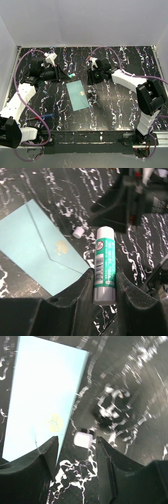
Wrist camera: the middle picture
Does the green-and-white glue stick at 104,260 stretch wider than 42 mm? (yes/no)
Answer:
No
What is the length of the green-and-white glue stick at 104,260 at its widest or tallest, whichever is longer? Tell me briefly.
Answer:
I'd put the green-and-white glue stick at 104,260 at 75 mm.
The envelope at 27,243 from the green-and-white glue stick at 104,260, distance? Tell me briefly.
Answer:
217 mm
